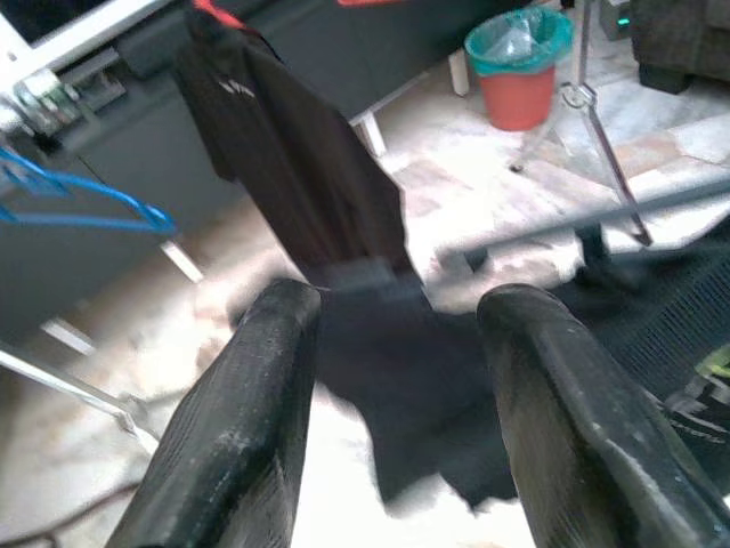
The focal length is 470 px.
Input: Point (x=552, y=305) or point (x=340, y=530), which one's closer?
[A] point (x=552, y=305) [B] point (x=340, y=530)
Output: [A]
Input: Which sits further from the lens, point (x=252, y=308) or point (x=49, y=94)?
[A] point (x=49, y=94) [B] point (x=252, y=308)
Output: [A]
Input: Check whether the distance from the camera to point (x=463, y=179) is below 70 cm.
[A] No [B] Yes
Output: [A]
